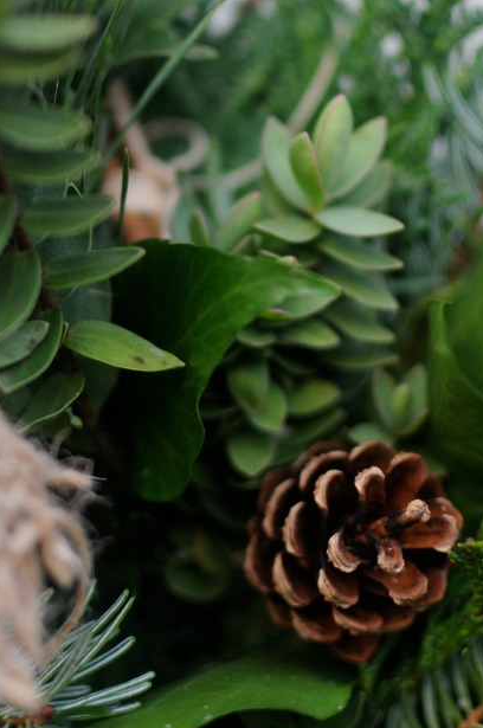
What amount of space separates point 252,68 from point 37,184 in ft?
0.71

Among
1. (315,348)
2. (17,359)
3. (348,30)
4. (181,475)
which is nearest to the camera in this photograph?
(17,359)

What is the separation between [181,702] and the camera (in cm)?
26

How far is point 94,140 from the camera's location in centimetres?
26

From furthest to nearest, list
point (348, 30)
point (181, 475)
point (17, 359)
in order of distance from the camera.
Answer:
point (348, 30) > point (181, 475) > point (17, 359)

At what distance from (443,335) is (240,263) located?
0.22 feet

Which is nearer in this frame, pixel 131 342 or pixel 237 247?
pixel 131 342

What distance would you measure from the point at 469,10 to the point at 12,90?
221 mm

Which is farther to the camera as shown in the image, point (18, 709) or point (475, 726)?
point (475, 726)

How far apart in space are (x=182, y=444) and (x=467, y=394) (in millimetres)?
78

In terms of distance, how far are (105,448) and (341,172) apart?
0.11 meters

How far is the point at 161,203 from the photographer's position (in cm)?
33

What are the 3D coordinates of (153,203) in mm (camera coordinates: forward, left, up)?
(325, 30, 54)

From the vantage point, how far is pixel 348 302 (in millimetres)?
312

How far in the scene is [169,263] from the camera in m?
0.26

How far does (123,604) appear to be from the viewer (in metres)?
0.29

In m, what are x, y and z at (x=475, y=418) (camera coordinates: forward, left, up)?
(0.27, -0.06, -0.01)

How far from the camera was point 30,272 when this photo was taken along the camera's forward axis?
0.73 ft

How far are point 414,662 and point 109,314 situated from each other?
13 centimetres

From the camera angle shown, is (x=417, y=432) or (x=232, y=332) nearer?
(x=232, y=332)

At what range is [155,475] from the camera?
0.90ft

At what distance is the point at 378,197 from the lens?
31cm

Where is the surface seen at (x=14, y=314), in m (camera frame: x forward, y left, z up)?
(0.22, 0.05, 0.01)
